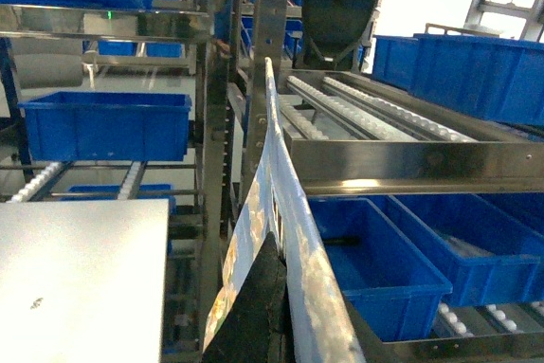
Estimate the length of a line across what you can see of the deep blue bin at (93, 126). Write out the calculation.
Actual size ~ 43.9 cm
Edges: (27, 126), (188, 126)
Size in pixels = 188 - 27 = 161 px
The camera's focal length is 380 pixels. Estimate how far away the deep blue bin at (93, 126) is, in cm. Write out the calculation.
Distance from the camera = focal length * actual size / size in pixels = 380 * 43.9 / 161 = 103.6 cm
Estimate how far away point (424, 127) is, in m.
0.875
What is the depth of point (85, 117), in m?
1.053
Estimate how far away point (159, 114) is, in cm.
108.2
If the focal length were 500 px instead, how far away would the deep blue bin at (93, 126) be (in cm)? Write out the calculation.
Distance from the camera = focal length * actual size / size in pixels = 500 * 43.9 / 161 = 136.3 cm
